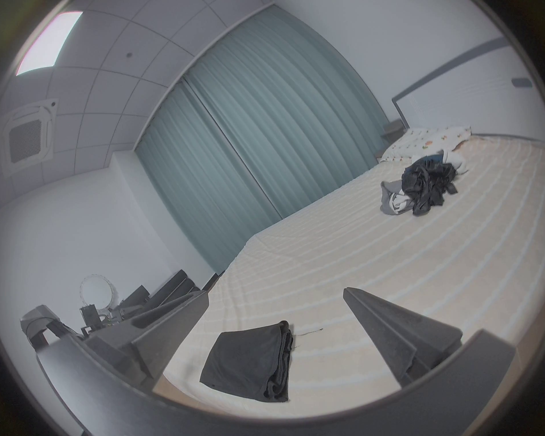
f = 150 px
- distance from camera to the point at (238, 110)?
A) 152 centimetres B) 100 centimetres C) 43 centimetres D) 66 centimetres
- A)
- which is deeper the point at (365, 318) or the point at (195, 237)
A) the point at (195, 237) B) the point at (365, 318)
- A)
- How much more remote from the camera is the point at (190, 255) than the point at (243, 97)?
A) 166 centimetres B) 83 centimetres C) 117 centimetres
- B)
